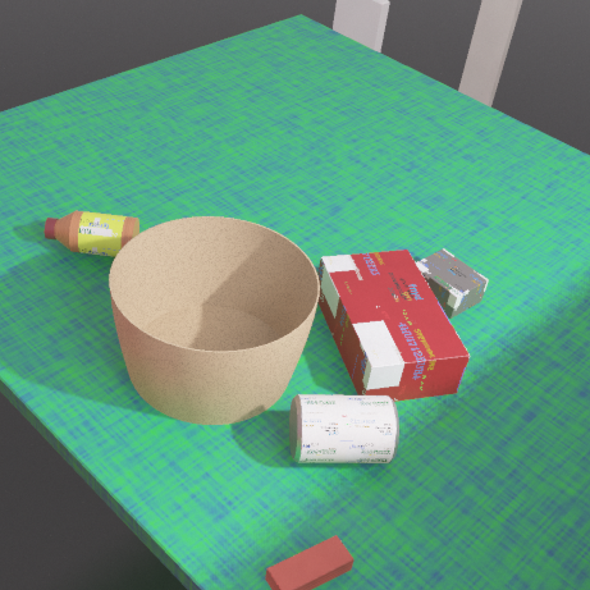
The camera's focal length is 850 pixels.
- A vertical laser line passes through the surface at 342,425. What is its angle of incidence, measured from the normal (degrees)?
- About 35°.
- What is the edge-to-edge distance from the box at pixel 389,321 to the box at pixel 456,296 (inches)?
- About 0.5 in.
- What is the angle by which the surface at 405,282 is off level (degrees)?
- About 0°.
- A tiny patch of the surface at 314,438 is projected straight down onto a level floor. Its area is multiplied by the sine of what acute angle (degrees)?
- About 33°.
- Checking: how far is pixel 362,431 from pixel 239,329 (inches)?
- About 9.9 in.
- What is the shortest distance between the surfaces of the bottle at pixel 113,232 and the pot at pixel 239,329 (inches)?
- About 4.0 in.
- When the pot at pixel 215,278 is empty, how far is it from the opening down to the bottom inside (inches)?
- About 5.1 in.
